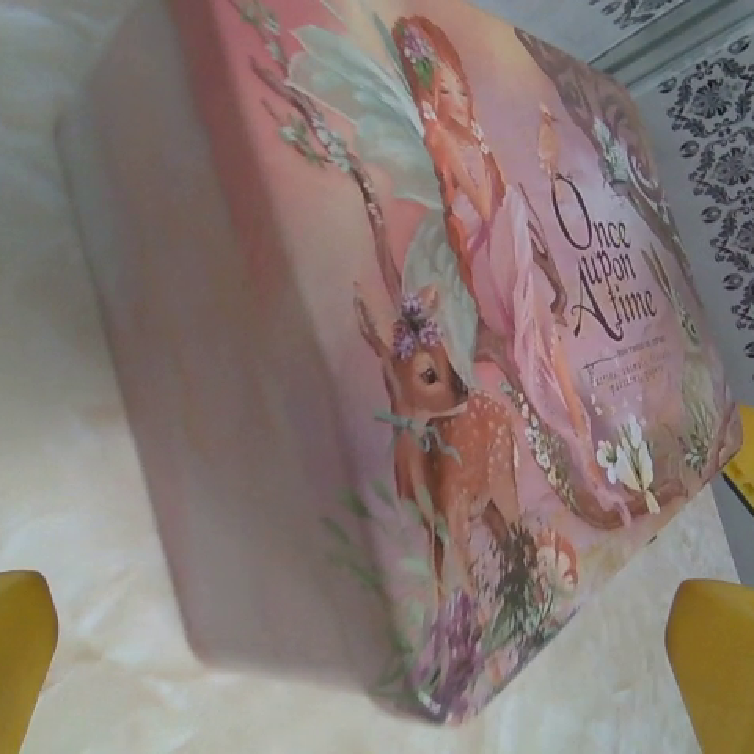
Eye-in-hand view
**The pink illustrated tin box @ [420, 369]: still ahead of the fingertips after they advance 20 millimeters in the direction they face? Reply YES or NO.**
YES

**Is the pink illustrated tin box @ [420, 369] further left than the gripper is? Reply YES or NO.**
NO

